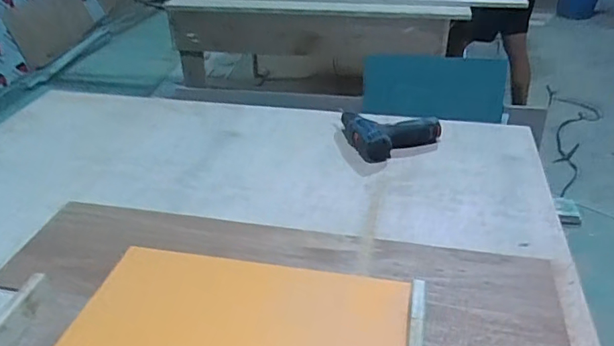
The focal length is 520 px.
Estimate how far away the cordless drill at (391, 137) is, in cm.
113.0
